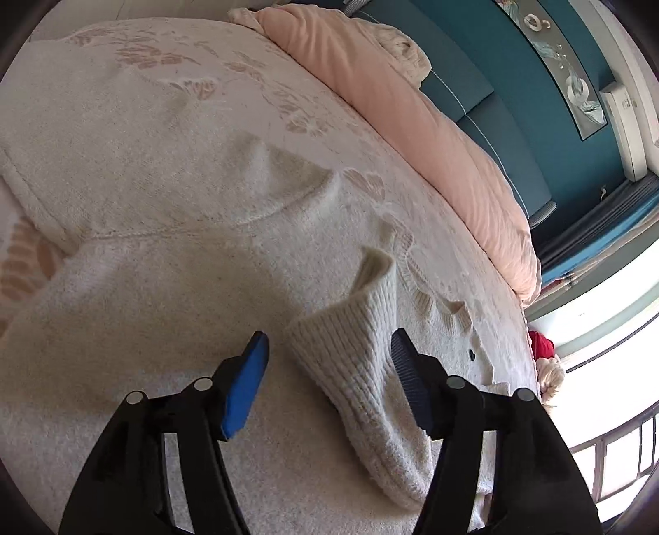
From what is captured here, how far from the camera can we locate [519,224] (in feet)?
3.388

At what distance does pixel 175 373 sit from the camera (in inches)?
3.53

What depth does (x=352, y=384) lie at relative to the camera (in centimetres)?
12.2

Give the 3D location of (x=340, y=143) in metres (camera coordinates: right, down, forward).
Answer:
(0.018, -0.190, 0.356)

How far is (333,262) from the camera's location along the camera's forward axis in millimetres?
203

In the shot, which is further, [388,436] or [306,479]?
[388,436]

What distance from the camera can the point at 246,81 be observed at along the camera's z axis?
0.266 metres

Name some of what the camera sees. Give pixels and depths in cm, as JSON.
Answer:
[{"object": "cream knitted cardigan", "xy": [173, 288], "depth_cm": 10.7}]

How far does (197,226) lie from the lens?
0.435ft

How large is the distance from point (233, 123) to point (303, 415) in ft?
0.828

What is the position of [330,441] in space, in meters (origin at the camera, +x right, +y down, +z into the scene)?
(0.001, 0.100, 0.122)

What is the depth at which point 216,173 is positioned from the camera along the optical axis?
0.539 feet

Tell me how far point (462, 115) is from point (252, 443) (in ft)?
5.462

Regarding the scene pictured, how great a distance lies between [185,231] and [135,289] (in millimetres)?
46

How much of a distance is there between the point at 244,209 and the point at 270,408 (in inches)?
4.95

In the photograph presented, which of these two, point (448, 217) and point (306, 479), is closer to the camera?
point (306, 479)

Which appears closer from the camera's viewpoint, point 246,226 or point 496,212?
point 246,226

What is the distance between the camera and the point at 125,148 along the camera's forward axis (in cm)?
11.8
